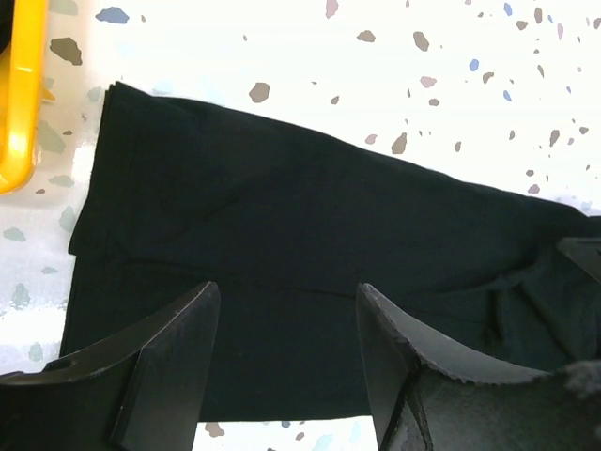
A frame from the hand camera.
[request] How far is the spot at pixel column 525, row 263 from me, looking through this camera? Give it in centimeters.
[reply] 40.9 cm.
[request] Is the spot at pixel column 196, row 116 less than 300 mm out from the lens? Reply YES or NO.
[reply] YES.
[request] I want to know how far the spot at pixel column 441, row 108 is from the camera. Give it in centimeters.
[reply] 36.2 cm.
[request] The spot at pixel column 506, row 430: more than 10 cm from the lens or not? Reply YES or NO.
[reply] NO.
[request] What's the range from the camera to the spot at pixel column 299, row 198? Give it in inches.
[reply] 11.9 in.
